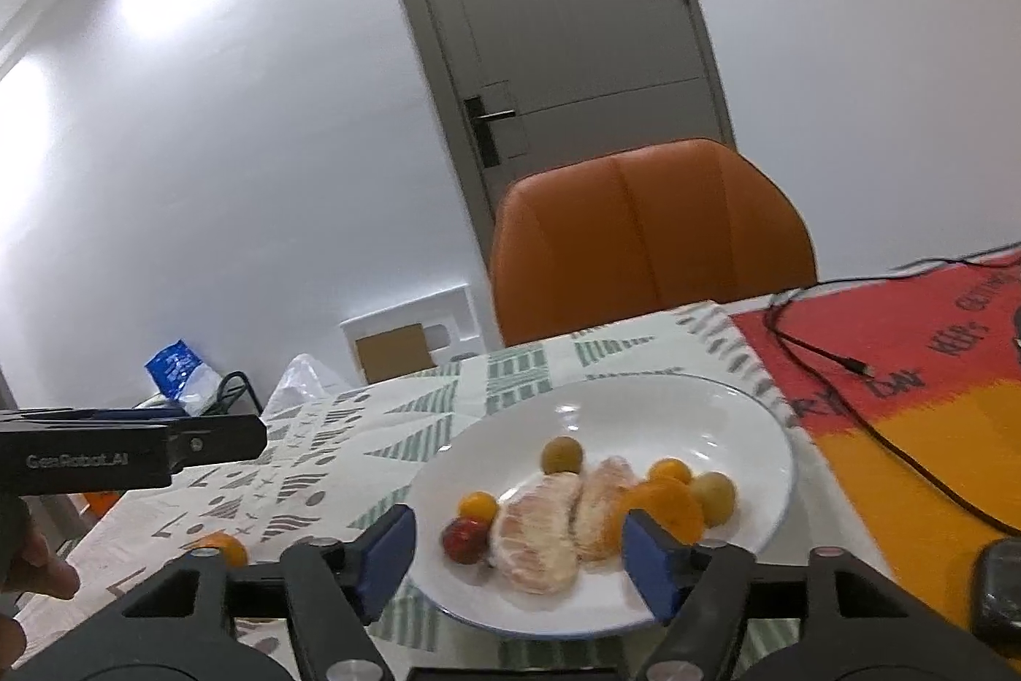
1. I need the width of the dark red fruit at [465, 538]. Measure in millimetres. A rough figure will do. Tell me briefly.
24 millimetres wide.
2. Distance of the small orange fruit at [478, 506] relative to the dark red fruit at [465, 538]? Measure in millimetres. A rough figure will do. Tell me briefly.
My estimate is 28 millimetres.
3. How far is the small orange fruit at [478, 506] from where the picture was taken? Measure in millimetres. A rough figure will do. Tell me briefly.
Around 293 millimetres.
